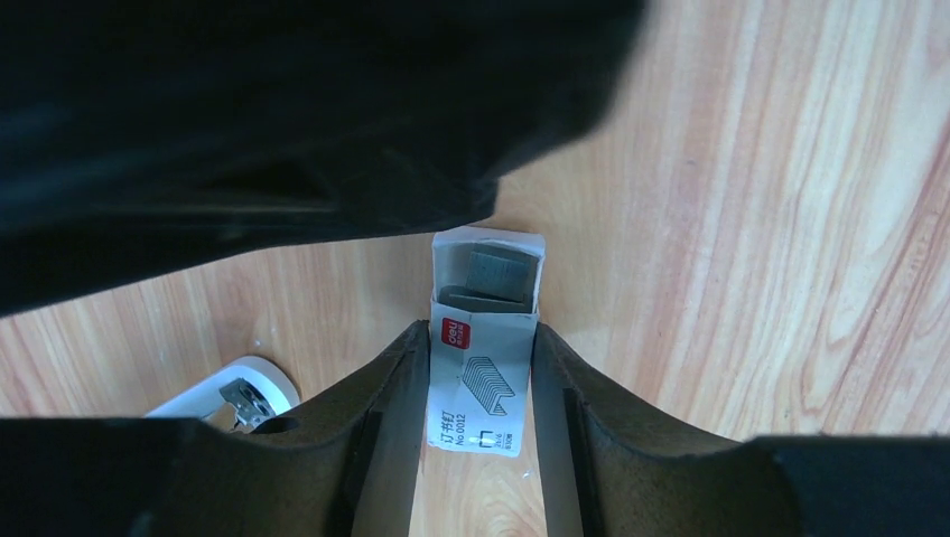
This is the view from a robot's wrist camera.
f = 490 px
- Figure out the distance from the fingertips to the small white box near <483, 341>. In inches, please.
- 0.7 inches.
